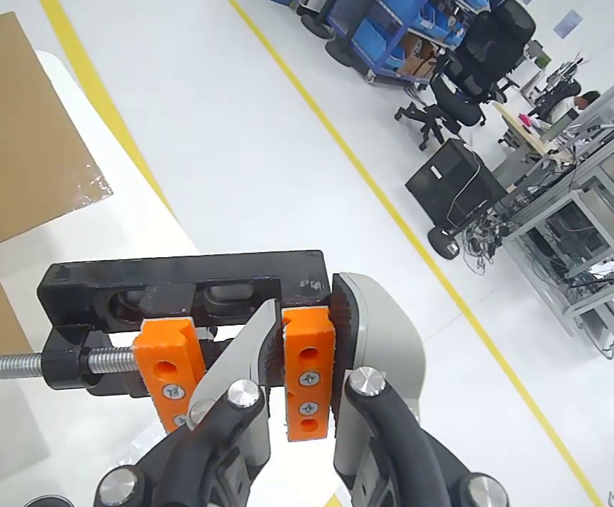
nearer of the point at <547, 414> and the point at <387, 172> = point at <547, 414>
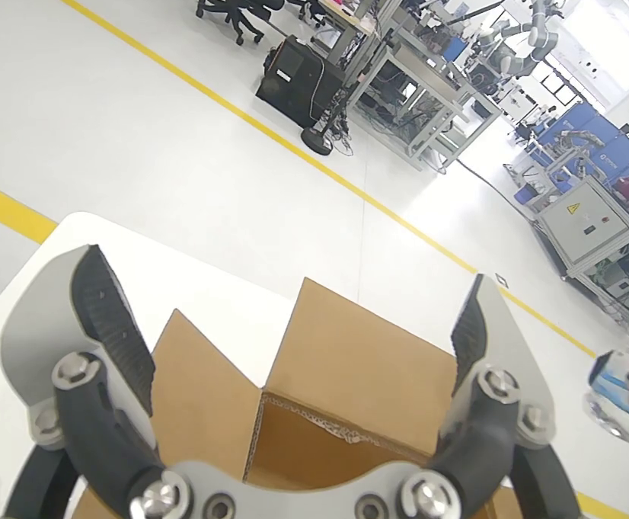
nearer of the point at <0, 262> and the point at <11, 35> = point at <0, 262>
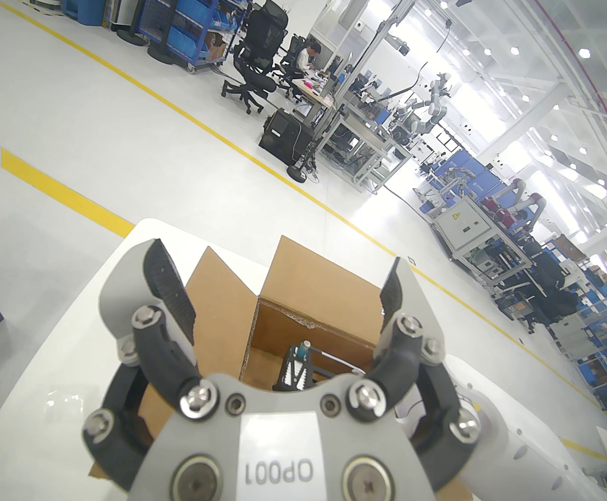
nearer of the point at <423, 272> and the point at <401, 133> = point at <423, 272>
